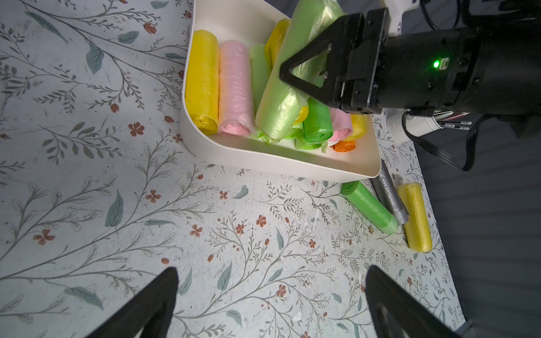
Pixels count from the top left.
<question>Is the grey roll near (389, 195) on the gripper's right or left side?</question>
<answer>Right.</answer>
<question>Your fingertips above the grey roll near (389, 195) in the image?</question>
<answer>No.</answer>
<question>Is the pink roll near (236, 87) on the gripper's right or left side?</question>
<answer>Left.</answer>
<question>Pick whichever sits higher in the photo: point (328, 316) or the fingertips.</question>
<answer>The fingertips.</answer>
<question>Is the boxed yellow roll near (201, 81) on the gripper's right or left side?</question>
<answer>Left.</answer>
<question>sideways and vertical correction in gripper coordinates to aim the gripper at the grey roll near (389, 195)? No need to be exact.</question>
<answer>Right 0.27 metres; down 0.16 metres.</answer>
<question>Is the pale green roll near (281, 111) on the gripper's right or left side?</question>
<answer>Right.</answer>
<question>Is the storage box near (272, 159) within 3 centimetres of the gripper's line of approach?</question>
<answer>Yes.</answer>
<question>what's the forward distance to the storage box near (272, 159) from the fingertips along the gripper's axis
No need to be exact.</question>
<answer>0.16 metres.</answer>
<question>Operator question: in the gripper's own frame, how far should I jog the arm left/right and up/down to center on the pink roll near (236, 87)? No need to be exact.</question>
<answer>Left 0.05 metres; up 0.06 metres.</answer>
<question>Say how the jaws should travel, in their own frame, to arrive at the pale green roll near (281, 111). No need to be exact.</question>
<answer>Right 0.01 metres; up 0.04 metres; forward 0.17 metres.</answer>
